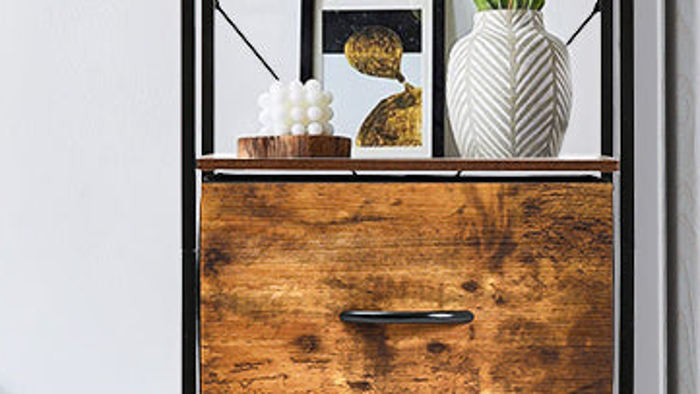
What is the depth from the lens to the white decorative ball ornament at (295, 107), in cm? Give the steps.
Edges: (257, 107), (332, 107)
Physical size across the view ~ 7.5 cm
Size in pixels = 332 - 257 = 75 px
Focal length ~ 1840 px
Depth = focal length * physical size / size in pixels = 1840 * 7.5 / 75 = 184.0 cm
